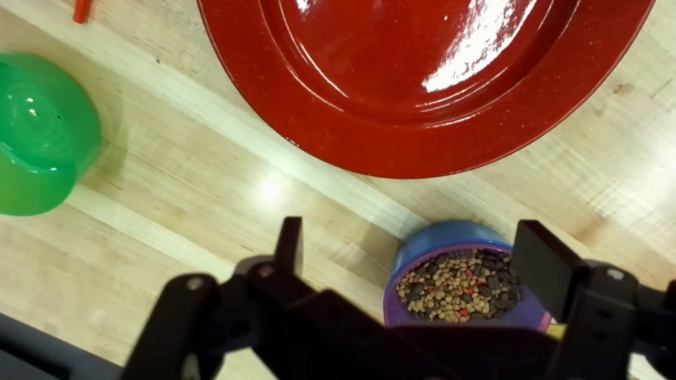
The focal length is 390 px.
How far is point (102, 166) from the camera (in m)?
0.315
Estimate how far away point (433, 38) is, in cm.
24.9
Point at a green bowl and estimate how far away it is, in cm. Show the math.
Position in the image: (48, 132)
Endpoints: (50, 62), (50, 209)
Span in the image = 209 - 62 = 147 px
Actual span ~ 10.5 cm
Depth = focal length * actual span / span in the image = 390 * 10.5 / 147 = 27.9 cm
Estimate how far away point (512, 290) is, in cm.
30.0
